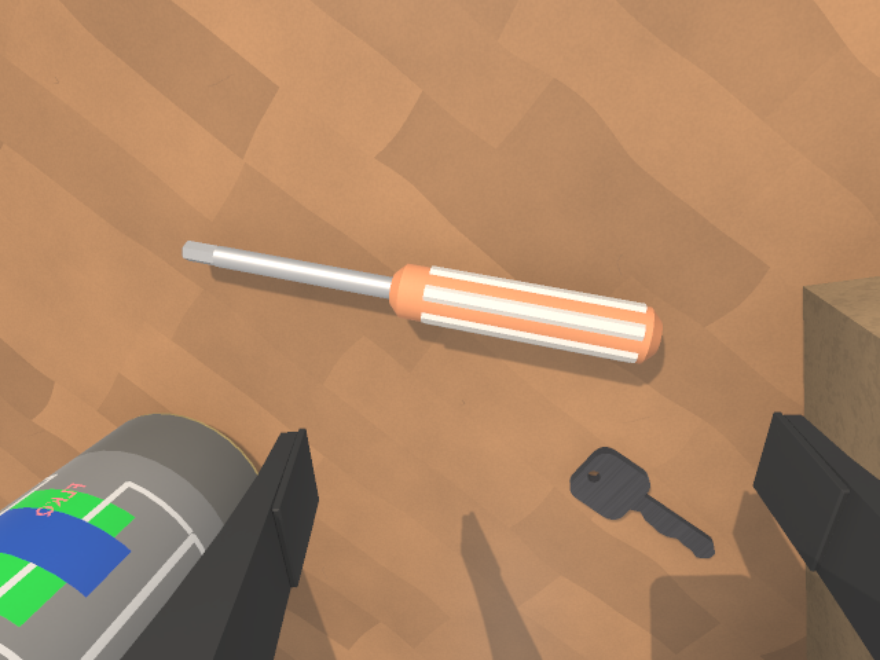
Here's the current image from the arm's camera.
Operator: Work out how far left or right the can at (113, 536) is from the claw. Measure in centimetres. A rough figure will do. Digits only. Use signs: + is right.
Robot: -10
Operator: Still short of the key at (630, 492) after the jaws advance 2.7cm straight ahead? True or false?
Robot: True.
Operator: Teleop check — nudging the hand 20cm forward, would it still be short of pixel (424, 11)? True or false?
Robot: False.
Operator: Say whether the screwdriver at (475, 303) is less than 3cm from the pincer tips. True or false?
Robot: False.
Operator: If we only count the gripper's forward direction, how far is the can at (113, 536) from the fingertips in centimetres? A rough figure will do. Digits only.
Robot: 2
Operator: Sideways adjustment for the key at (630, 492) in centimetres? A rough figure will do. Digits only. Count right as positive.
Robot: 4
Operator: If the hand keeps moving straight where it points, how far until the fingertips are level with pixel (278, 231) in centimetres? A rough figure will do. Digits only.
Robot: 8
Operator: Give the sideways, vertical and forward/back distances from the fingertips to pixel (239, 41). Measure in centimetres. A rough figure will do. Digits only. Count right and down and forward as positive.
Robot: (-7, -7, 9)
